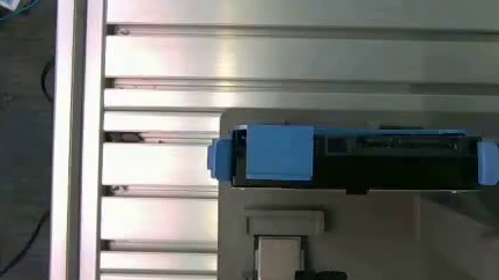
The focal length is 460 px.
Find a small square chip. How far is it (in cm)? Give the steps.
Position in the image: (278, 258)
Endpoints: (255, 261), (301, 261)
Apparent size = 301 - 255 = 46 px
Actual size ≈ 3.2 cm
Depth = focal length · actual size / apparent size = 460 · 3.2 / 46 = 32.0 cm
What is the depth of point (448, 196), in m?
0.328
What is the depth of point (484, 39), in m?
0.342
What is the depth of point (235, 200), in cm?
32.8
